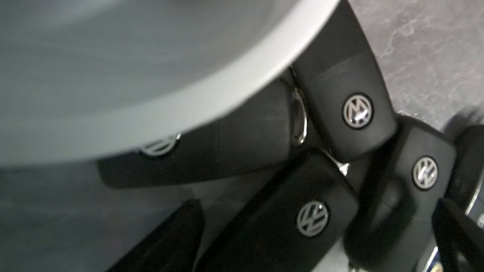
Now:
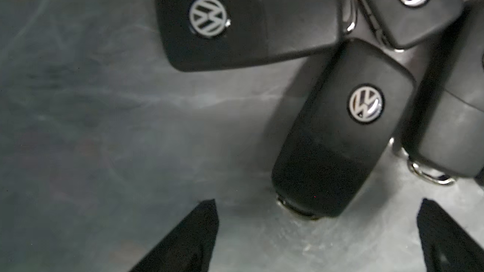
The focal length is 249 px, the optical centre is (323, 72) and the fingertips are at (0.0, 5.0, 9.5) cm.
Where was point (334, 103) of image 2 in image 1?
[282, 219]
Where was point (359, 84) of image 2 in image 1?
[307, 200]
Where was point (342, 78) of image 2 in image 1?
[291, 194]
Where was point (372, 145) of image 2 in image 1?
[315, 257]
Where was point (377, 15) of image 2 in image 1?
[326, 134]
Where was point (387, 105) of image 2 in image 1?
[331, 219]
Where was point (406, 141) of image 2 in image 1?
[346, 249]
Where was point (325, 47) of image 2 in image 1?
[274, 163]
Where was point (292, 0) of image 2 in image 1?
[246, 121]
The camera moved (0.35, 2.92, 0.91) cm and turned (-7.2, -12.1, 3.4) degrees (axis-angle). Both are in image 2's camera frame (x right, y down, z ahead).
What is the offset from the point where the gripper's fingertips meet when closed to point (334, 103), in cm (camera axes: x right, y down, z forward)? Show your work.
Same point in image 1: (282, 219)
Lens distortion: small, but non-square pixels can throw off triangulation
Estimated depth ≈ 8.9 cm
Right of the camera = (x - centre x) · depth / focal length = (334 - 323) · 8.9 / 249 = 0.4 cm
Down from the camera = (y - centre y) · depth / focal length = (103 - 72) · 8.9 / 249 = 1.1 cm
Offset = (right, down, depth) - fingertips = (0.4, 1.1, 8.9) - (0.0, 5.0, 9.5) = (0.4, -3.9, -0.6) cm
Between the fingers? no
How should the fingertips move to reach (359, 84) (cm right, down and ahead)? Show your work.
Same point in image 1: (307, 200)
Lens distortion: small, but non-square pixels can throw off triangulation
Estimated depth ≈ 9.0 cm
Right of the camera = (x - centre x) · depth / focal length = (359 - 323) · 9.0 / 249 = 1.3 cm
Down from the camera = (y - centre y) · depth / focal length = (84 - 72) · 9.0 / 249 = 0.4 cm
Offset = (right, down, depth) - fingertips = (1.3, 0.4, 9.0) - (0.0, 5.0, 9.5) = (1.3, -4.6, -0.5) cm
Between the fingers? no
